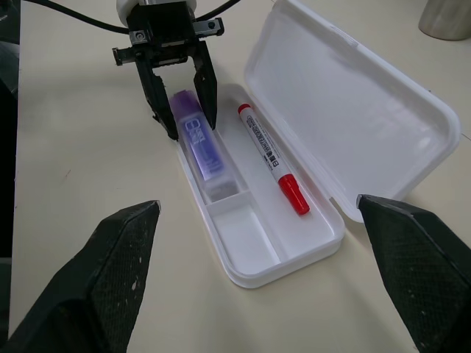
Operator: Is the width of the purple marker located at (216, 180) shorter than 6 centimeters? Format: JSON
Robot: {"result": true}
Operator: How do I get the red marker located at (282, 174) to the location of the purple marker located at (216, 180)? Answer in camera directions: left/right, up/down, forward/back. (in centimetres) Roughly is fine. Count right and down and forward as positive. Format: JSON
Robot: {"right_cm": -5, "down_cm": 0, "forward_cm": 0}
